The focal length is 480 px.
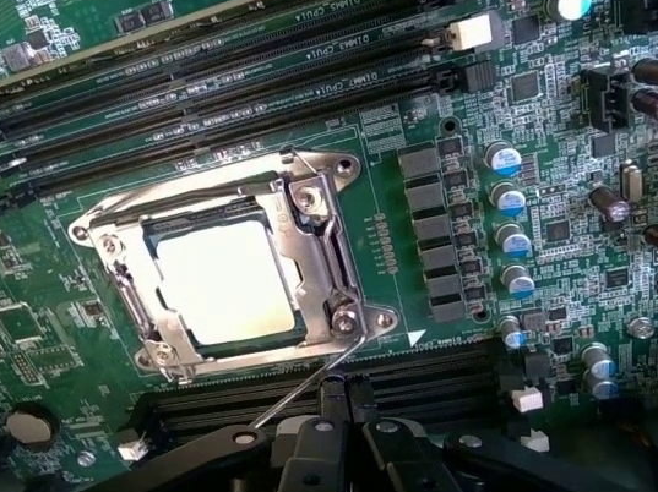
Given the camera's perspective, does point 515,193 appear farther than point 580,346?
No

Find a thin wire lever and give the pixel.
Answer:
[311, 377]

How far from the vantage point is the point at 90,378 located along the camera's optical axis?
19.4 centimetres

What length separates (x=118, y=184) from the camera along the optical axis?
154 millimetres

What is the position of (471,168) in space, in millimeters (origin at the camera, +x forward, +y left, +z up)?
(146, -42, 23)

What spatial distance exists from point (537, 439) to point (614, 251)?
0.068 meters

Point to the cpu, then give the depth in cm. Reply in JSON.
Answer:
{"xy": [226, 279], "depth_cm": 15.9}

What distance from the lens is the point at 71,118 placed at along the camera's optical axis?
0.471ft

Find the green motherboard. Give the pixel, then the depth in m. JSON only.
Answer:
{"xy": [427, 89], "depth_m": 0.132}

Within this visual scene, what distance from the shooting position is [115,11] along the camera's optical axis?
13.2cm

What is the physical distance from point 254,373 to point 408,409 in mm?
60

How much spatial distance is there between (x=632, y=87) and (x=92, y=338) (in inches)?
7.82

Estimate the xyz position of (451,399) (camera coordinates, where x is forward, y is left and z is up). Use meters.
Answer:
(0.180, -0.045, -0.056)

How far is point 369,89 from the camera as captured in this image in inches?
5.25

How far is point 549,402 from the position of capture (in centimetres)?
17.4

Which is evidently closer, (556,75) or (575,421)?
(556,75)

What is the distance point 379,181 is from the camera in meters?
0.149

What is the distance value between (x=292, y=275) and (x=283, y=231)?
1.6 centimetres

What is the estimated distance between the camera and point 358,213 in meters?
0.154

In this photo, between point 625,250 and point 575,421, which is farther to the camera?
point 575,421
